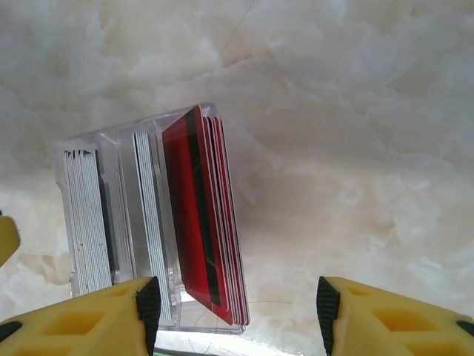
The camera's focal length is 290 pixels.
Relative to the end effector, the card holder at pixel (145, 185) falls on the left.
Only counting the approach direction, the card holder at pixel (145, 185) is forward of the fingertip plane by 0.05 m.
